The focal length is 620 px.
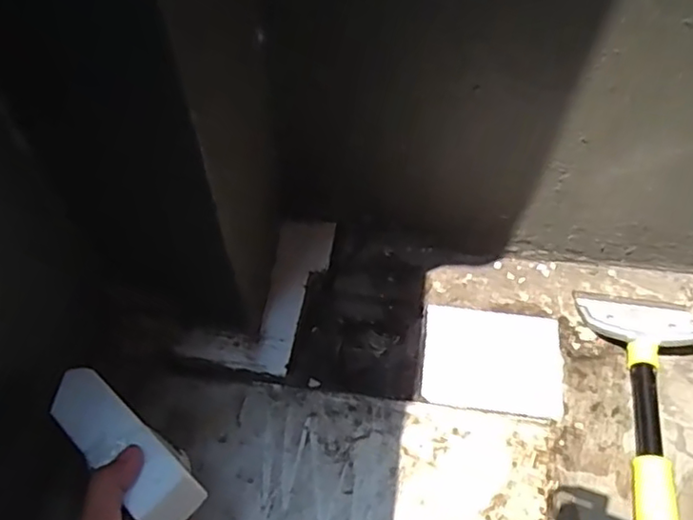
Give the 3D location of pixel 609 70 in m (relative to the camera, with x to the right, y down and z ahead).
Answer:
(0.184, -0.132, 0.435)

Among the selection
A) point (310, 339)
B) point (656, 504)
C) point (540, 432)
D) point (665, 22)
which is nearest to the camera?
point (665, 22)

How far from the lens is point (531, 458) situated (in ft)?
1.601

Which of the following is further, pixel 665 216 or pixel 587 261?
pixel 587 261

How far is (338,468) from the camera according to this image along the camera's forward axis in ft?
1.571

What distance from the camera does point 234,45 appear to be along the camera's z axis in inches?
16.20

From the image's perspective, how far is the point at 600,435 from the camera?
49.9 cm

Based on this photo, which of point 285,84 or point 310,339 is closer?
point 285,84

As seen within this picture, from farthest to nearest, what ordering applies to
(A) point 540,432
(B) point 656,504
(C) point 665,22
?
(A) point 540,432 > (B) point 656,504 > (C) point 665,22

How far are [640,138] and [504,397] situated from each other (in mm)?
233

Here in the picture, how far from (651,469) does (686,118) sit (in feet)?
0.860

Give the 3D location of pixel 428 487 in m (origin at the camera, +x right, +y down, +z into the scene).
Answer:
(0.063, 0.174, 0.472)

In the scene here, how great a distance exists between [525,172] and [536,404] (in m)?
0.196

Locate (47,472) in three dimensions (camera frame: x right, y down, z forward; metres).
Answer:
(-0.214, 0.152, 0.444)

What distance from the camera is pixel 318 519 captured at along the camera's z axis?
45.8 cm

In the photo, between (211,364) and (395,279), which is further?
(395,279)

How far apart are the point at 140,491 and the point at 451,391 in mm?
266

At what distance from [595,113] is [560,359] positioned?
207 mm

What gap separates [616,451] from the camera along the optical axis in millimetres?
491

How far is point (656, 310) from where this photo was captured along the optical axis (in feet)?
1.774

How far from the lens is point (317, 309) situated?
57.9cm

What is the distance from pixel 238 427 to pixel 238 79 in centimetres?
26.5

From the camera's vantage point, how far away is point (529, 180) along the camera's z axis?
21.07 inches
